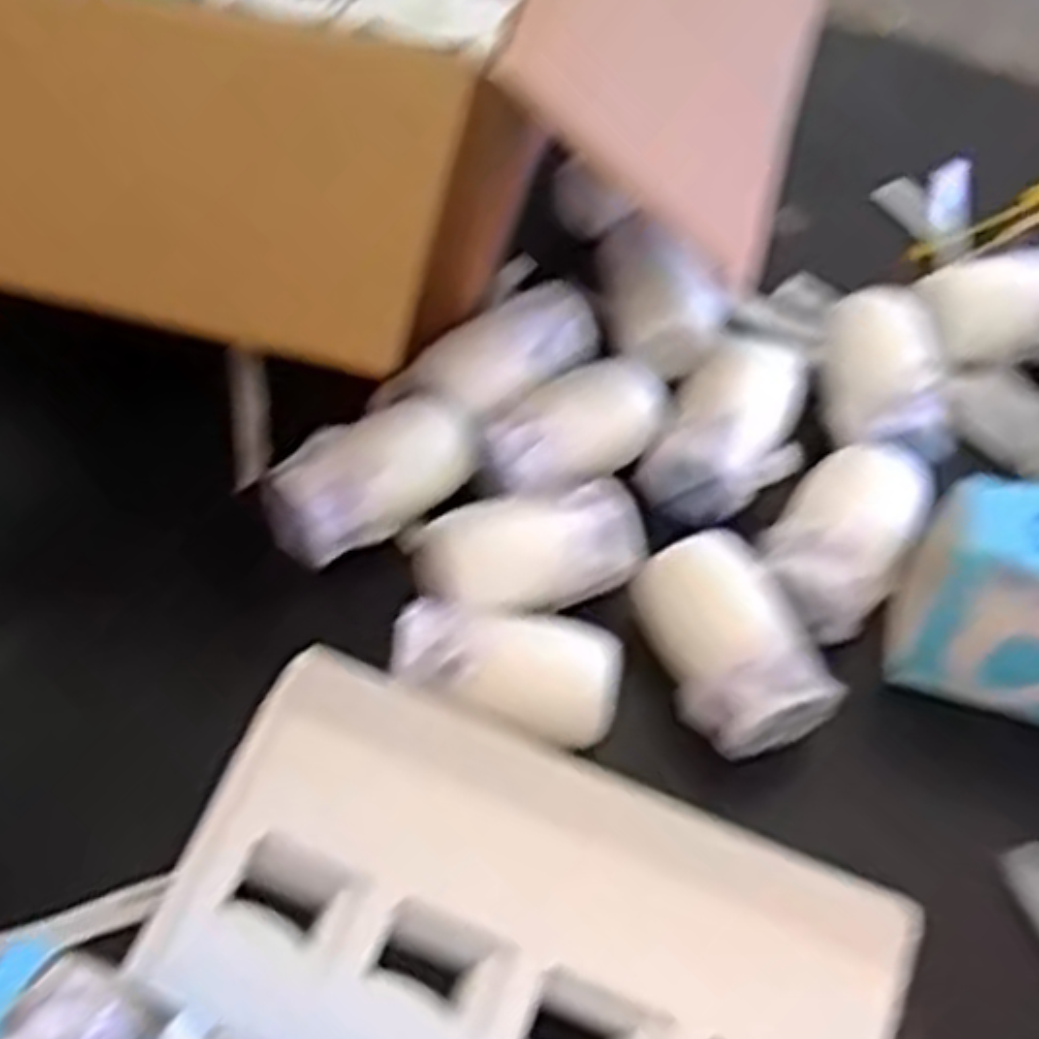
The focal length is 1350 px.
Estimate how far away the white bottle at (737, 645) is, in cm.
63.3
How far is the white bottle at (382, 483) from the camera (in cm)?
67.8
